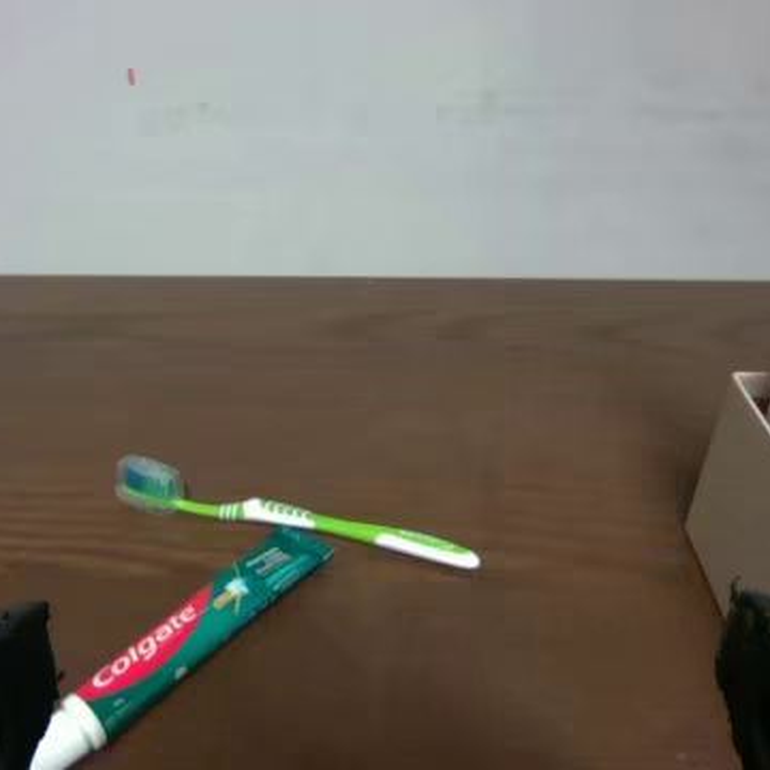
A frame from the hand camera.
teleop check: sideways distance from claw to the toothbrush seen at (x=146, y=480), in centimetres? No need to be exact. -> Maybe 12 cm to the left.
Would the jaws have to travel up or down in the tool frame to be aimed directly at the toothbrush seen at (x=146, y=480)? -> Move down.
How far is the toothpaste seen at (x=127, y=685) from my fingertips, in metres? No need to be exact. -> 0.20 m, roughly.
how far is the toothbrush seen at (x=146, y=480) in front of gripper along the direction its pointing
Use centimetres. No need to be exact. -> Something like 23 cm.
